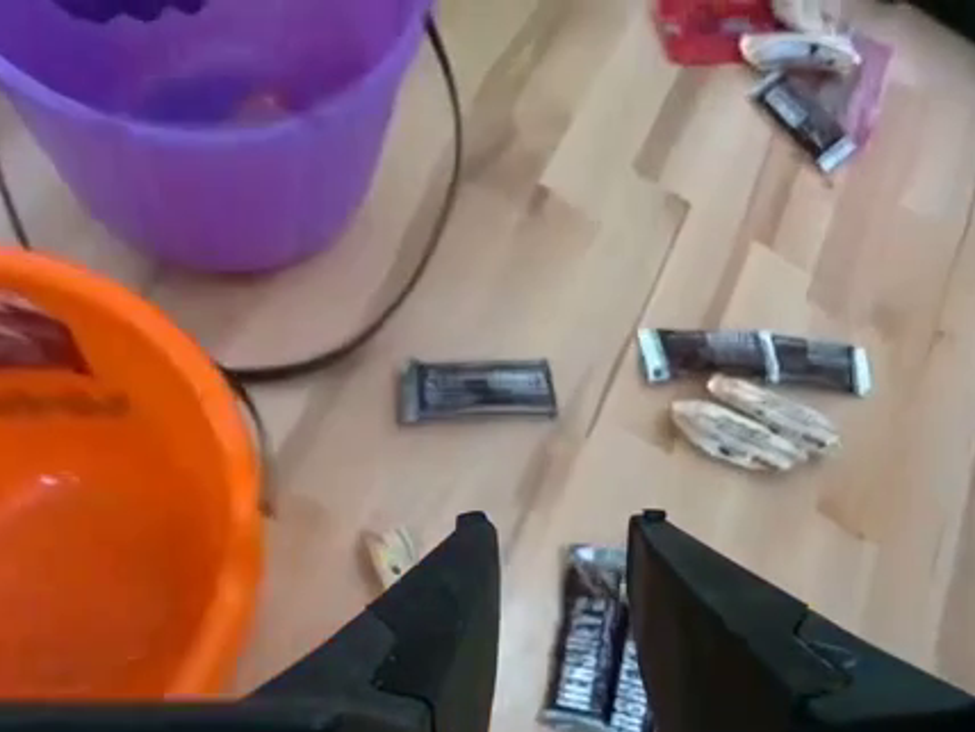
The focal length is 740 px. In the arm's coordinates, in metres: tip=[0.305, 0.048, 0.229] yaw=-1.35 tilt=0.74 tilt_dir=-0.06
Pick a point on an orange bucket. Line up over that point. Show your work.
Orange bucket: at (14, 480)
Spot straight below the gripper: (391, 642)
Offset right in the image ≈ -0.157 m
Offset up in the image ≈ 0.059 m
Image right, in the arm's axes = (cos(yaw), sin(yaw)) = (cos(-1.35), sin(-1.35)) = (0.219, -0.976)
Image up, in the arm's axes = (-sin(yaw), cos(yaw)) = (0.976, 0.219)
Move = offset right × image right + offset up × image up = -0.157 × (0.219, -0.976) + 0.059 × (0.976, 0.219) = (0.023, 0.166) m
Goal = tip + move = (0.305, 0.048) + (0.023, 0.166) = (0.328, 0.214) m
Distance to move = √(0.023² + 0.166²) = 0.168 m
Lined up before moving (within 0.02 m)? 0.168 ≥ 0.02, so no
